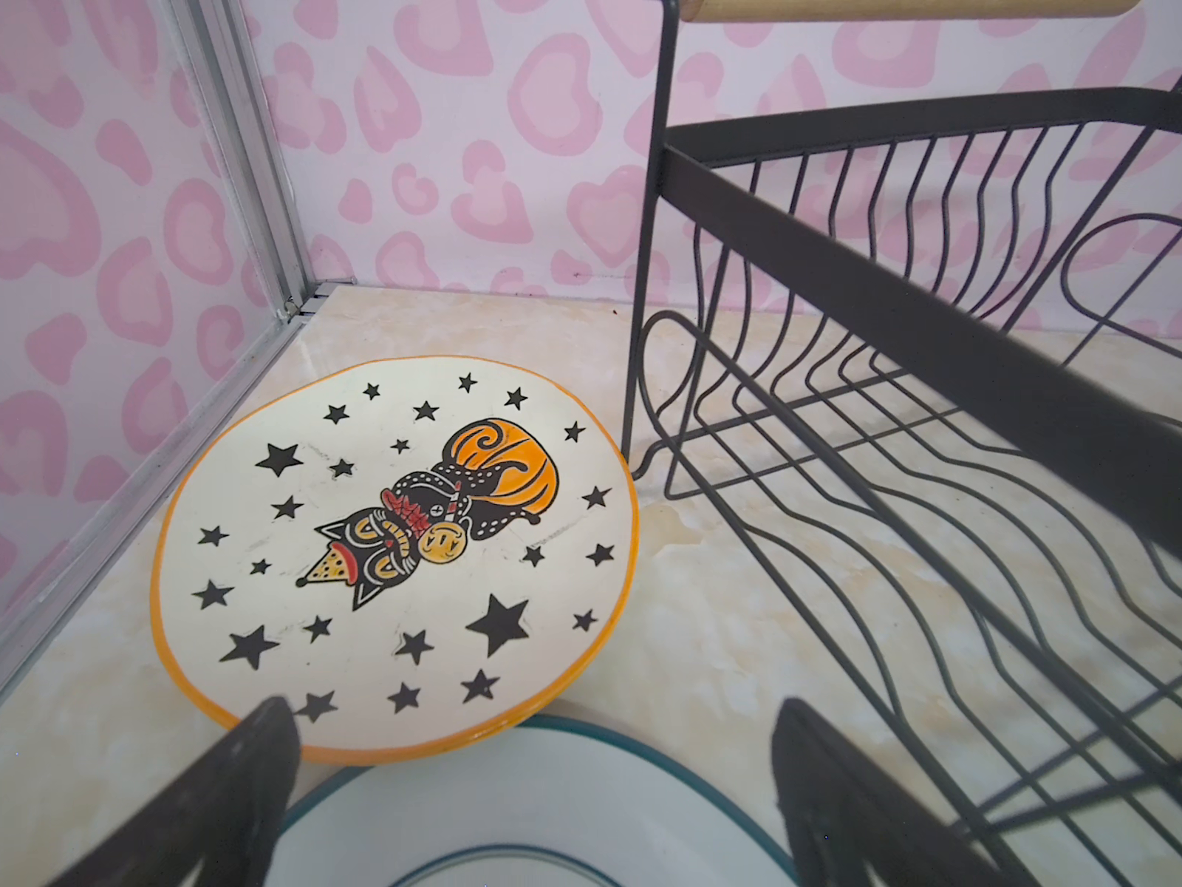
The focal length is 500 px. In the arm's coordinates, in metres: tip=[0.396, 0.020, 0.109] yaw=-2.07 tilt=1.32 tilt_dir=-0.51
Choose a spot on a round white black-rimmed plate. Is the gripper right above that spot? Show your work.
Round white black-rimmed plate: at (555, 805)
Going straight down, the gripper lands at: (518, 864)
Error right in the picture ≈ 0.013 m
Error up in the picture ≈ 0.015 m
Picture right, in the arm's axes = (cos(yaw), sin(yaw)) = (cos(-2.07), sin(-2.07)) = (-0.479, -0.878)
Picture up, in the arm's axes = (-sin(yaw), cos(yaw)) = (0.878, -0.479)
Move = error right * picture right + error up * picture up = 0.013 * (-0.479, -0.878) + 0.015 * (0.878, -0.479) = (0.007, -0.019) m
Goal = tip + move = (0.396, 0.020) + (0.007, -0.019) = (0.403, 0.001) m
Length of the move = sqrt(0.007^2 + (-0.019)^2) = 0.02025 m
Lined up (within 0.02 m)? 0.02025 >= 0.02, so no
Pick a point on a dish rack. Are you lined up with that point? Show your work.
Dish rack: at (1017, 543)
Going straight down, the gripper lands at: (518, 864)
Error right in the picture ≈ 0.251 m
Error up in the picture ≈ 0.115 m
Picture right, in the arm's axes = (cos(yaw), sin(yaw)) = (cos(-2.07), sin(-2.07)) = (-0.479, -0.878)
Picture up, in the arm's axes = (-sin(yaw), cos(yaw)) = (0.878, -0.479)
Move = error right * picture right + error up * picture up = 0.251 * (-0.479, -0.878) + 0.115 * (0.878, -0.479) = (-0.019, -0.275) m
Goal = tip + move = (0.396, 0.020) + (-0.019, -0.275) = (0.377, -0.255) m
Length of the move = sqrt((-0.019)^2 + (-0.275)^2) = 0.276 m
Lined up (within 0.02 m)? 0.276 >= 0.02, so no
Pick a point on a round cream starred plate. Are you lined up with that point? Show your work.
Round cream starred plate: at (397, 556)
Going straight down, the gripper lands at: (518, 864)
Error right in the picture ≈ -0.058 m
Error up in the picture ≈ 0.109 m
Picture right, in the arm's axes = (cos(yaw), sin(yaw)) = (cos(-2.07), sin(-2.07)) = (-0.479, -0.878)
Picture up, in the arm's axes = (-sin(yaw), cos(yaw)) = (0.878, -0.479)
Move = error right * picture right + error up * picture up = -0.058 * (-0.479, -0.878) + 0.109 * (0.878, -0.479) = (0.123, -0.001) m
Goal = tip + move = (0.396, 0.020) + (0.123, -0.001) = (0.519, 0.019) m
Length of the move = sqrt(0.123^2 + (-0.001)^2) = 0.123 m
Lined up (within 0.02 m)? 0.123 >= 0.02, so no
